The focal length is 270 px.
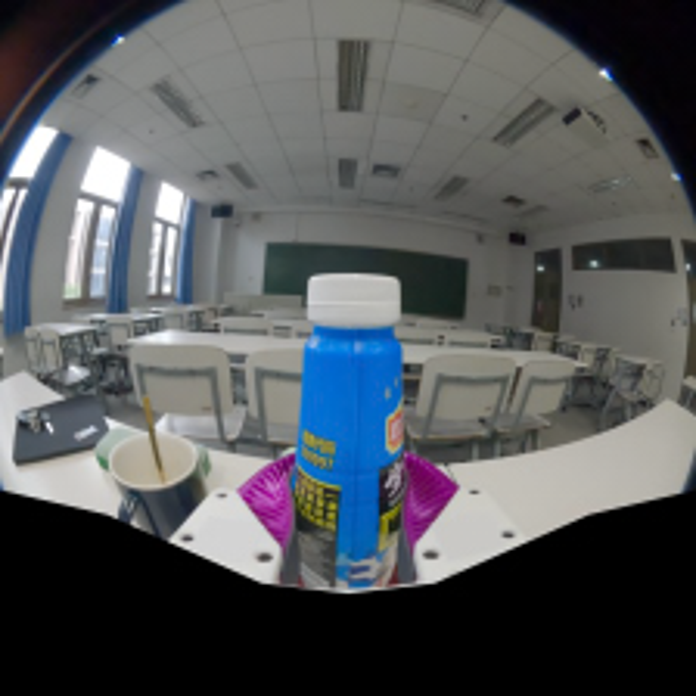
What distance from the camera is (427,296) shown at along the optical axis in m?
6.741

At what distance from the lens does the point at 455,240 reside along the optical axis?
6.562m

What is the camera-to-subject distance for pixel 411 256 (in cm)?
650.5

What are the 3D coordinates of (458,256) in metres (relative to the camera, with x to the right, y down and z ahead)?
(2.963, -2.441, 6.641)

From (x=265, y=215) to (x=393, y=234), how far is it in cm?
318.7

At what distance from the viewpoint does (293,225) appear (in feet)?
19.670

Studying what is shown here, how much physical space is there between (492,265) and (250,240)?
658.3 centimetres

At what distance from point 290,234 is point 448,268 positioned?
4.147m

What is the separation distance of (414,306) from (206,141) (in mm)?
5883

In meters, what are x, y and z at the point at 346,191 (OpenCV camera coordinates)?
(-0.040, -3.268, 5.053)

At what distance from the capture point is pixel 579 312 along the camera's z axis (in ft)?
15.054

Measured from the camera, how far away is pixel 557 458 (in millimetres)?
317

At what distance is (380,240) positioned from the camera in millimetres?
6341

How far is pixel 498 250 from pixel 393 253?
11.009ft

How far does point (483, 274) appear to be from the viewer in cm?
682.1

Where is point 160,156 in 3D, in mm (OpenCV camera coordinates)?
(-2776, -2800, 2424)

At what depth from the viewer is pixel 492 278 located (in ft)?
22.545
